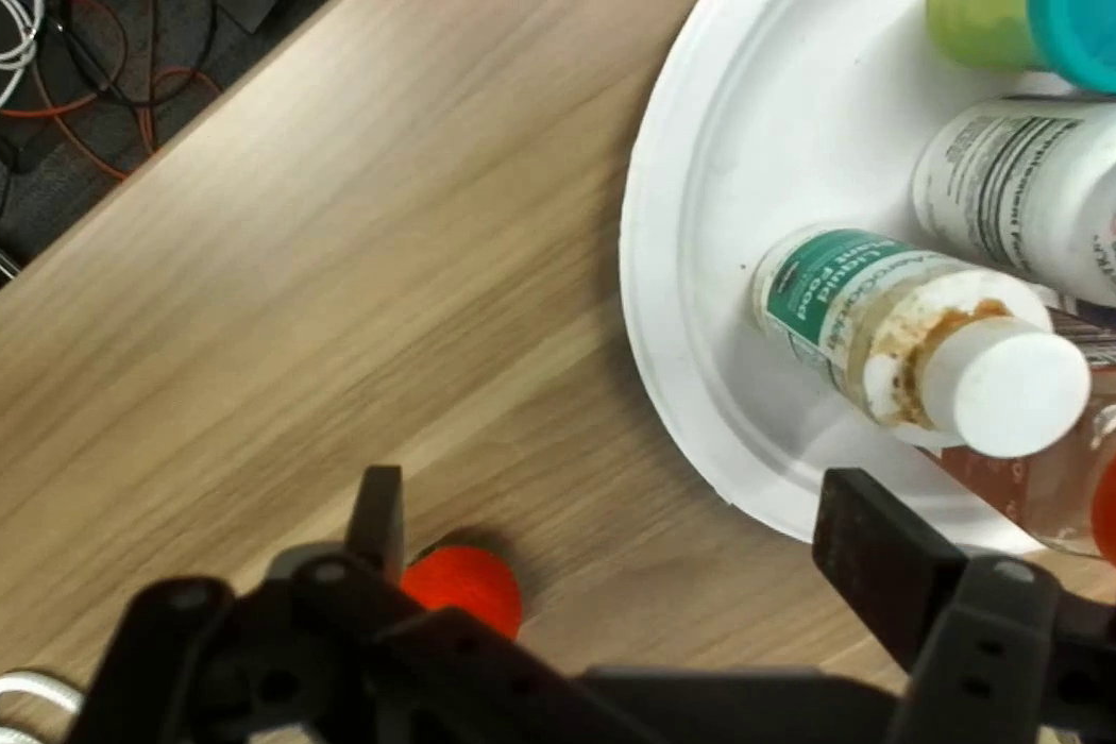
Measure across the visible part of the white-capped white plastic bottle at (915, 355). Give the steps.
True size ≈ 4.3 cm
Opposite edges: (891, 431), (947, 256)
Size in pixels = √((947 − 891)² + (431 − 256)²) = 184 px
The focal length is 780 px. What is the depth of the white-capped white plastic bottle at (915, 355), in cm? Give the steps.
Depth = focal length × true size ÷ size in pixels = 780 × 4.3 ÷ 184 = 18.2 cm
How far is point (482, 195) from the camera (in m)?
0.237
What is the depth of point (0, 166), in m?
1.314
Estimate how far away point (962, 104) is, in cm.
22.5
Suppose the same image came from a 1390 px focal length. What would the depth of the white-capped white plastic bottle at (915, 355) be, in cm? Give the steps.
Depth = focal length × true size ÷ size in pixels = 1390 × 4.3 ÷ 184 = 32.5 cm
